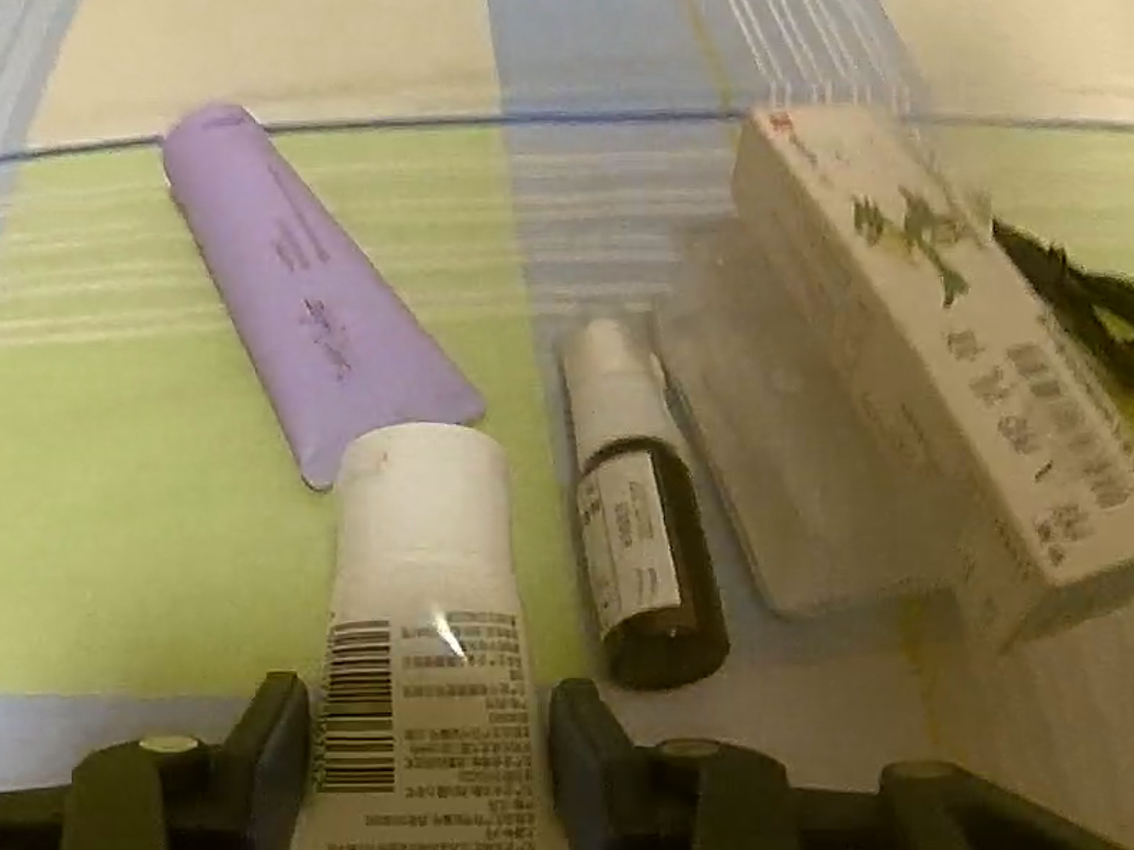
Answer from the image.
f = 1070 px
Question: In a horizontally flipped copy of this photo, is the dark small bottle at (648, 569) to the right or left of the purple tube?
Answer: Left.

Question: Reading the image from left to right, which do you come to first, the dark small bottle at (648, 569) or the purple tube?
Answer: The purple tube.

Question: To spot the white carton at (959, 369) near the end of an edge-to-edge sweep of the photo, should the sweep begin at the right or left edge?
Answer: Left.

